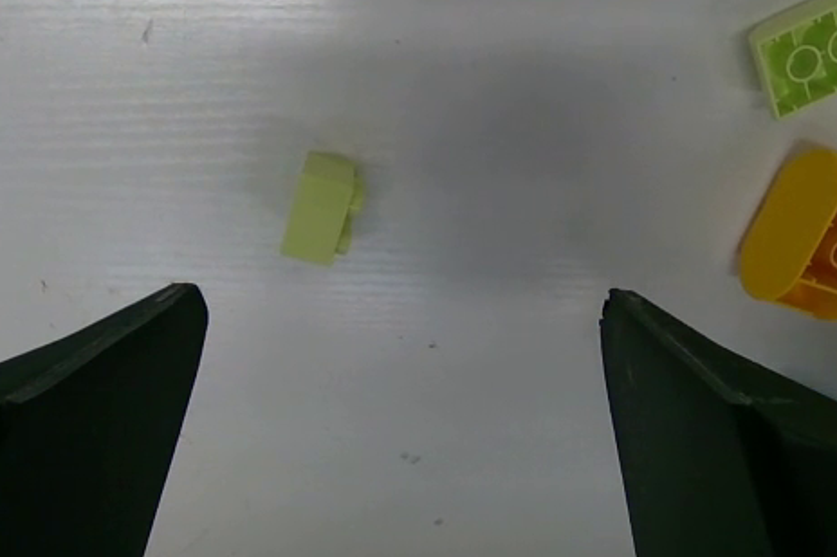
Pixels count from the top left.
Suppose the lime green lego at (830, 42) is rotated so it points at the pale lime green brick at (331, 190). Does it then point left or right in the camera's view?
Answer:
Left.
Of the lime green lego at (830, 42) or the pale lime green brick at (331, 190), which one would someone be wrong to call the one on the left in this photo?
Answer:
The lime green lego.
When handing tools across in bottom-to-top image order, which of the pale lime green brick at (331, 190) or the lime green lego at (830, 42) passes over last?
Answer:
The lime green lego.
